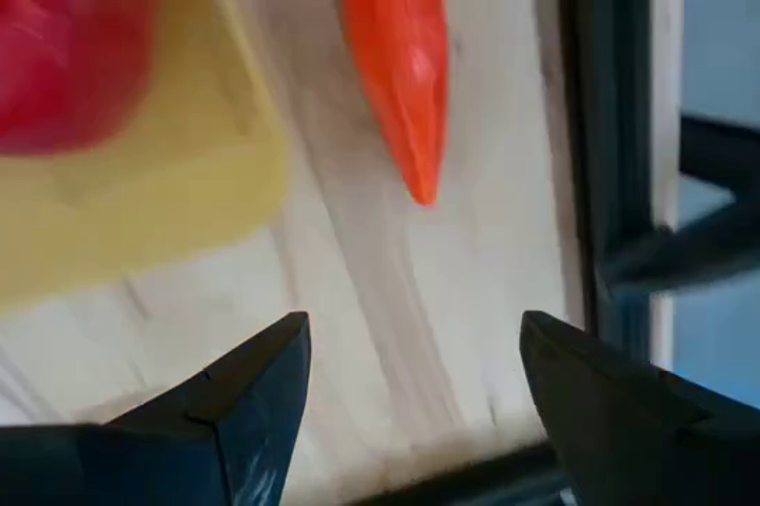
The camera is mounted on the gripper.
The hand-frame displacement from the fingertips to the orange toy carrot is 0 cm left, 7 cm up and 5 cm forward.
